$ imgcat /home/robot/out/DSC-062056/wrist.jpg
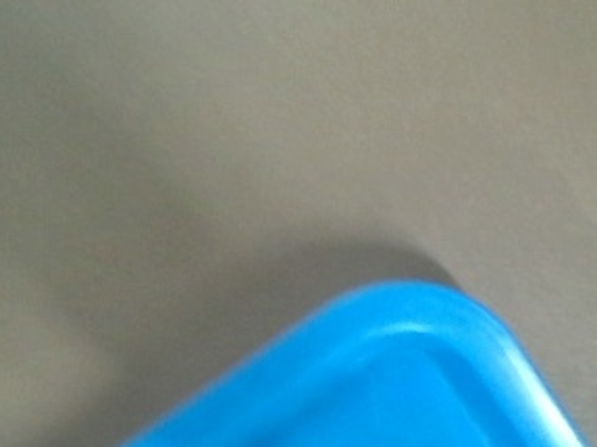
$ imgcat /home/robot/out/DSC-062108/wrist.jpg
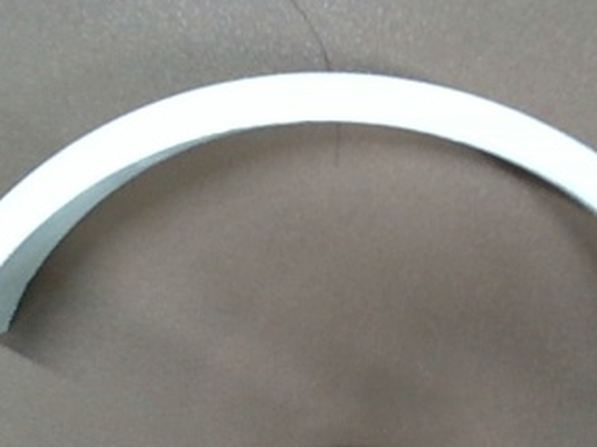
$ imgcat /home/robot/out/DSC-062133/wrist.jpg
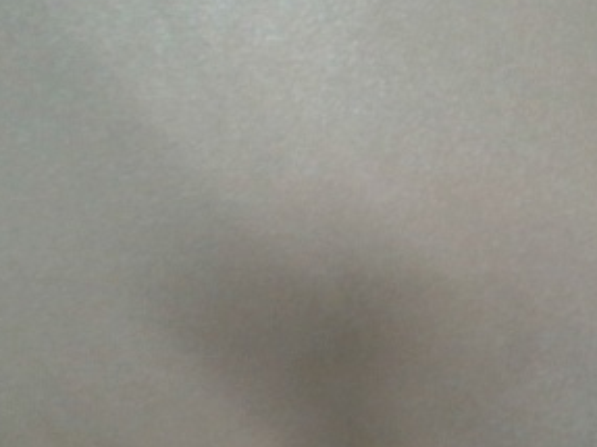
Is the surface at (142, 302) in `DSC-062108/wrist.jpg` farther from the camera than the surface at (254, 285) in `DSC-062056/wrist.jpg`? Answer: No
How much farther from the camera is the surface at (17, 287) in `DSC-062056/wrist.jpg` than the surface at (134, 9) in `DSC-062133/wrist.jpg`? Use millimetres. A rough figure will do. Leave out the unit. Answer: 75
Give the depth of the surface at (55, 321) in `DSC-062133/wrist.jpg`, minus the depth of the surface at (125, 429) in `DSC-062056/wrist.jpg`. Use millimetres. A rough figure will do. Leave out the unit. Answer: -69
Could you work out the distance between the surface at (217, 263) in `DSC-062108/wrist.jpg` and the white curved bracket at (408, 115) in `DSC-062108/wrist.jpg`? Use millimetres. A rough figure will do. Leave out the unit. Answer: 52
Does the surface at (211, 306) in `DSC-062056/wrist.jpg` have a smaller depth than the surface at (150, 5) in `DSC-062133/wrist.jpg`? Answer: No
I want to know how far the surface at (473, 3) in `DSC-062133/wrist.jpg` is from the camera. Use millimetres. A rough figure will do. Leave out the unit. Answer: 167
